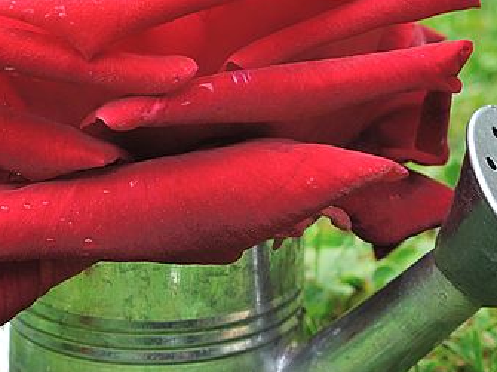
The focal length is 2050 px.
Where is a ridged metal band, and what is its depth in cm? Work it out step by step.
Location: (159, 332)
Endpoints: (14, 329), (293, 326)
Size in pixels = √((293 - 14)² + (329 - 326)²) = 279 px
Actual size ≈ 4.9 cm
Distance = focal length × actual size / size in pixels = 2050 × 4.9 / 279 = 36.0 cm
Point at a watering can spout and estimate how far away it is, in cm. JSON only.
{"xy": [465, 273], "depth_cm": 33.7}
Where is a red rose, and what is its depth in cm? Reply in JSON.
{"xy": [126, 95], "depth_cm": 32.0}
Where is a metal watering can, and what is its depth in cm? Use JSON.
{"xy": [245, 347], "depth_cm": 36.1}
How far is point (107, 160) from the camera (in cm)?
32.0
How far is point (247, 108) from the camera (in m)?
0.318
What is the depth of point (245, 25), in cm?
33.3
